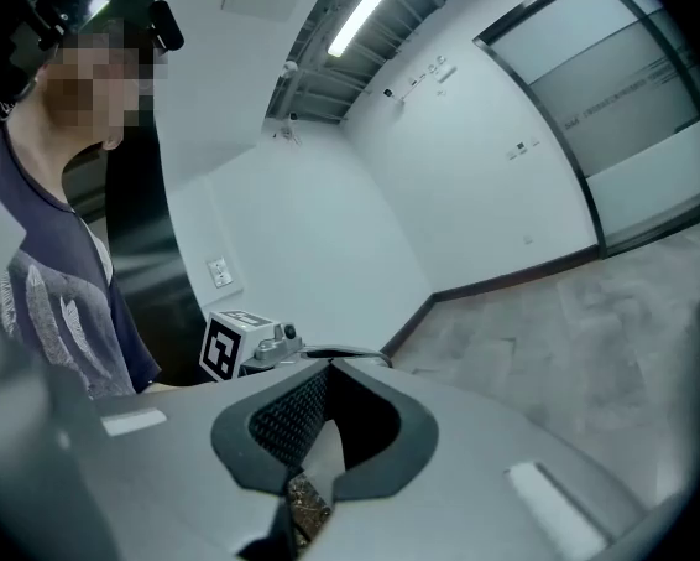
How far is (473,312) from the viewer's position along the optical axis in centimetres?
190.0

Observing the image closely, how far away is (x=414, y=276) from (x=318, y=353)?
8.309ft

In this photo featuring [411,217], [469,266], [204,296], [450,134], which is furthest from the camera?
[411,217]

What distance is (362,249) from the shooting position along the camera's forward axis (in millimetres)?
2108

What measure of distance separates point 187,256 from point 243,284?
0.474 meters

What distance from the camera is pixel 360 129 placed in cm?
240.1

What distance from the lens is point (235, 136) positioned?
130.9 centimetres

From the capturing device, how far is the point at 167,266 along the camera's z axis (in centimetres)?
79.5

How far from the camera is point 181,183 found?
111.1cm

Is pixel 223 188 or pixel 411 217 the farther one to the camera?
pixel 411 217

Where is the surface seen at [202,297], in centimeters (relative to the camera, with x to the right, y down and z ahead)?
(-104.1, 13.5, 110.2)

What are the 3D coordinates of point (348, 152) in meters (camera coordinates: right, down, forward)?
(0.003, -1.897, 2.462)

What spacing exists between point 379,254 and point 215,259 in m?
1.716

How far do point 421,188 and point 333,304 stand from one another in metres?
1.835

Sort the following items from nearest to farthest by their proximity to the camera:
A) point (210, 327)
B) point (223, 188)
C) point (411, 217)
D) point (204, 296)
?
point (210, 327) < point (204, 296) < point (223, 188) < point (411, 217)

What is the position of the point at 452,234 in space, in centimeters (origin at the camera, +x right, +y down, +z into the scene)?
(128.7, -55.9, 219.1)

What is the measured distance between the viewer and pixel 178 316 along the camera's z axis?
793 millimetres

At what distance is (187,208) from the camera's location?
1.127 metres

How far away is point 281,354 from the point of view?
18.0cm

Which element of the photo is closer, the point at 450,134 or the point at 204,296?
the point at 204,296

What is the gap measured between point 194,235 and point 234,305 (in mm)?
630

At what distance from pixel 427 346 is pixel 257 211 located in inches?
82.14

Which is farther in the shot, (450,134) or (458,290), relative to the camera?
(458,290)
